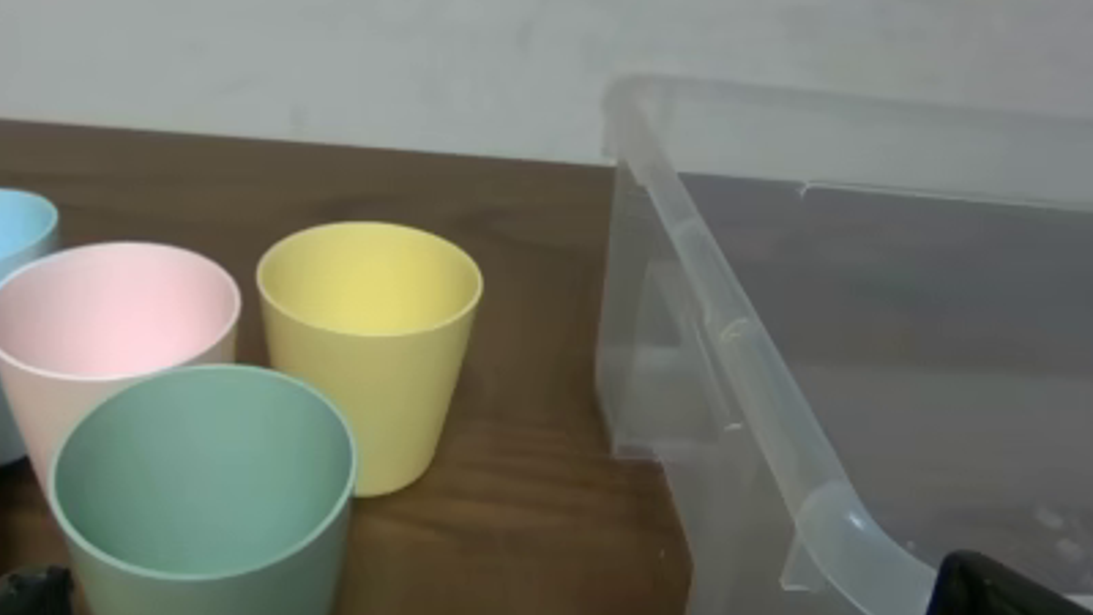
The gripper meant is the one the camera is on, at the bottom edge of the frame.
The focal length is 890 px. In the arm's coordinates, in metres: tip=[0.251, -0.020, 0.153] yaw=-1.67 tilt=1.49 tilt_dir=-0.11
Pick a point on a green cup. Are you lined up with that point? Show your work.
Green cup: pixel (200, 485)
Spot straight below the gripper: below the image
Gap right in the image ~ -0.070 m
Gap up in the image ~ 0.137 m
Image right, in the arm's axes = (cos(yaw), sin(yaw)) = (cos(-1.67), sin(-1.67)) = (-0.099, -0.995)
Image up, in the arm's axes = (-sin(yaw), cos(yaw)) = (0.995, -0.099)
Move = gap right * image right + gap up * image up = -0.070 * (-0.099, -0.995) + 0.137 * (0.995, -0.099) = (0.143, 0.056) m
Target = tip + move = (0.251, -0.020) + (0.143, 0.056) = (0.394, 0.036) m
Length of the move = sqrt(0.143**2 + 0.056**2) = 0.154 m
Lined up (within 0.02 m)? 0.154 >= 0.02, so no
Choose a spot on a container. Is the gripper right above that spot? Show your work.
Container: pixel (974, 321)
Spot straight below the gripper: below the image
Gap right in the image ~ 0.257 m
Gap up in the image ~ 0.298 m
Image right, in the arm's axes = (cos(yaw), sin(yaw)) = (cos(-1.67), sin(-1.67)) = (-0.099, -0.995)
Image up, in the arm's axes = (-sin(yaw), cos(yaw)) = (0.995, -0.099)
Move = gap right * image right + gap up * image up = 0.257 * (-0.099, -0.995) + 0.298 * (0.995, -0.099) = (0.271, -0.285) m
Target = tip + move = (0.251, -0.020) + (0.271, -0.285) = (0.522, -0.305) m
Length of the move = sqrt(0.271**2 + (-0.285)**2) = 0.393 m
Lined up (within 0.02 m)? 0.393 >= 0.02, so no
